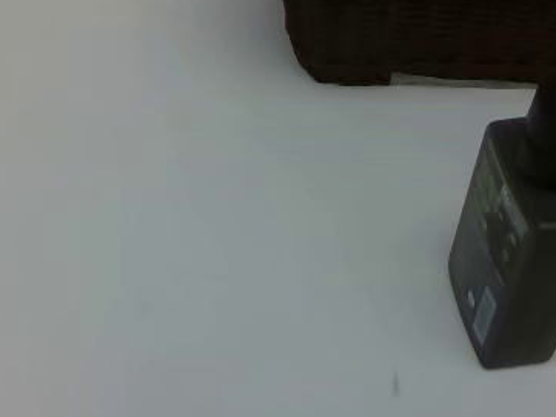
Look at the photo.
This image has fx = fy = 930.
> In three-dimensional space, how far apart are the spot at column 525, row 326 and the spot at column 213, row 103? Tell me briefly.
Straight line: 9.3 inches.
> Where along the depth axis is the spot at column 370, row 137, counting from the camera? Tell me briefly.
21.2 inches, roughly.
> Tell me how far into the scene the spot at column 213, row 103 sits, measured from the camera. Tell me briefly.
Its depth is about 21.8 inches.
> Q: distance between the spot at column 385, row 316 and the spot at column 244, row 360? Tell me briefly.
2.9 inches
